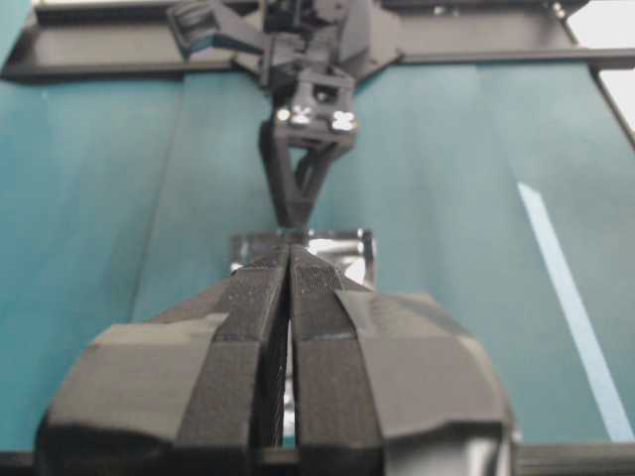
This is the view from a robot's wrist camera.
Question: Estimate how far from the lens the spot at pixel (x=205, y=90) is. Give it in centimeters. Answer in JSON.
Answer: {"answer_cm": 73.3}

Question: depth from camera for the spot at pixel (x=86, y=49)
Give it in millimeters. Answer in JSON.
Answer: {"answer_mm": 823}

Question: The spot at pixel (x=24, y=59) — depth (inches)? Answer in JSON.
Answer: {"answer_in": 31.9}

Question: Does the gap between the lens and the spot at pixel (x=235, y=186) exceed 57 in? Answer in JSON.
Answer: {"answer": false}

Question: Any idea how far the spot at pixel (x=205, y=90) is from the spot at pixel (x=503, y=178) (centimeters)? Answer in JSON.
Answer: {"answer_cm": 35.1}

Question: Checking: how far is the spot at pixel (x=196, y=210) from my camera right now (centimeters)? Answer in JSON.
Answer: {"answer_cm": 58.4}

